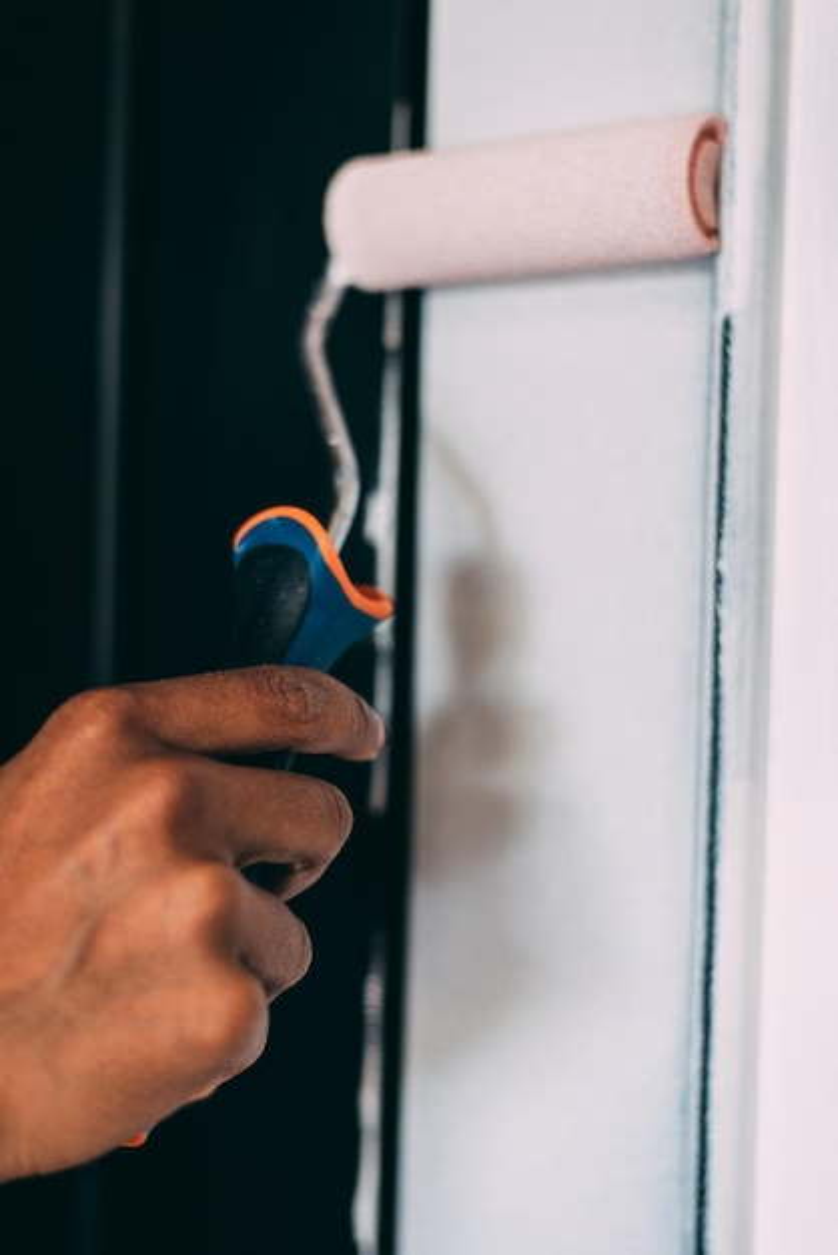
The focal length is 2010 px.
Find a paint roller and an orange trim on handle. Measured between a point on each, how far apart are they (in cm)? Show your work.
Paint roller: at (460, 247), depth ~ 49.1 cm
Orange trim on handle: at (331, 560), depth ~ 45.9 cm
Gap across the image ~ 8.3 cm
Depth gap = 49.1 - 45.9 = 3.2 cm
Distance = sqrt(gap across the image**2 + depth gap**2) = sqrt(8.3**2 + 3.2**2) = 8.9 cm
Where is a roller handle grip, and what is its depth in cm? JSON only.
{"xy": [269, 604], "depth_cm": 46.3}
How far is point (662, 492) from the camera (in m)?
0.487
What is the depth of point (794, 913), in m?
0.448
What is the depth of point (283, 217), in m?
0.543
